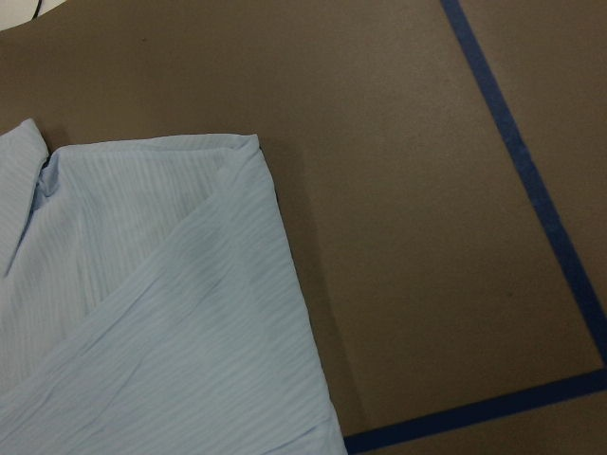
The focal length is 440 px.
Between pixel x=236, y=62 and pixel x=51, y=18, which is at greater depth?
pixel x=51, y=18
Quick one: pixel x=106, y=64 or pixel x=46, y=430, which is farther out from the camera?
pixel x=106, y=64
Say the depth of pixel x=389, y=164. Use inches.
10.7
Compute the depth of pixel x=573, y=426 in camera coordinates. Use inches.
8.5
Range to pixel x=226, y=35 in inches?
12.9
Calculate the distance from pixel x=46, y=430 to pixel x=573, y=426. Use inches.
12.6
